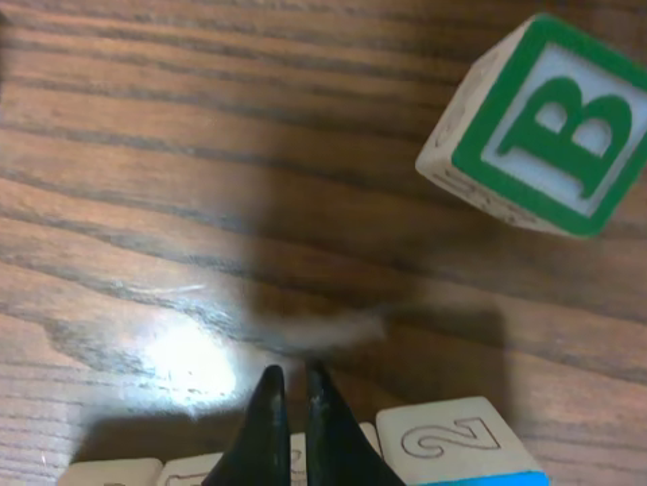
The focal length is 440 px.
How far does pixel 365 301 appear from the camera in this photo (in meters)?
0.115

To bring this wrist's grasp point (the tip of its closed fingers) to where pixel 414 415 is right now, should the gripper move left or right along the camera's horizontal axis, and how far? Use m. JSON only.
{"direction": "right", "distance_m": 0.032}

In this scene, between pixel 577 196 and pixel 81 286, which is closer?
pixel 577 196

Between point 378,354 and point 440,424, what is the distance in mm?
22

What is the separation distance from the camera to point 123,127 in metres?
0.108

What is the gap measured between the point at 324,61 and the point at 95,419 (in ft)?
0.377

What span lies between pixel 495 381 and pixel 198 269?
0.083 m

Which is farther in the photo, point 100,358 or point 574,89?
point 100,358

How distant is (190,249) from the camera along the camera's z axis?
0.368 ft

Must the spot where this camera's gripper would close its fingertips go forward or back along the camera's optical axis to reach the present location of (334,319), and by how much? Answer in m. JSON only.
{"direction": "forward", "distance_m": 0.021}

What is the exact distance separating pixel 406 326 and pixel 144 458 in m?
0.082

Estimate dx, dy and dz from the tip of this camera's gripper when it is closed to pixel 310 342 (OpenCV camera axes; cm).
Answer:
(0.6, -0.8, 2.1)

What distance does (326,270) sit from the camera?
0.114m

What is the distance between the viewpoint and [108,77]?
0.106 metres

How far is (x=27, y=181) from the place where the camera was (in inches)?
4.30

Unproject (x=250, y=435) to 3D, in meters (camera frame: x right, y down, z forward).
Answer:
(-0.011, 0.029, 0.065)

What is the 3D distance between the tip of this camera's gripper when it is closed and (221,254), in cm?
4.0

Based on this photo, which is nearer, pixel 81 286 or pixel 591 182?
pixel 591 182

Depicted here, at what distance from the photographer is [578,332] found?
0.117 metres

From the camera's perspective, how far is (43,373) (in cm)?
11.6

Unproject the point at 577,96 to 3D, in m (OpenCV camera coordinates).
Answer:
(0.044, -0.025, 0.080)

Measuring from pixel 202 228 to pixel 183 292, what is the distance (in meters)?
0.018

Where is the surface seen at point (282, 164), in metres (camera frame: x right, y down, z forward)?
(-0.011, -0.020, 0.110)

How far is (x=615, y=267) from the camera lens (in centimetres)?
11.5

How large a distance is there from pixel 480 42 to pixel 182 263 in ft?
0.300
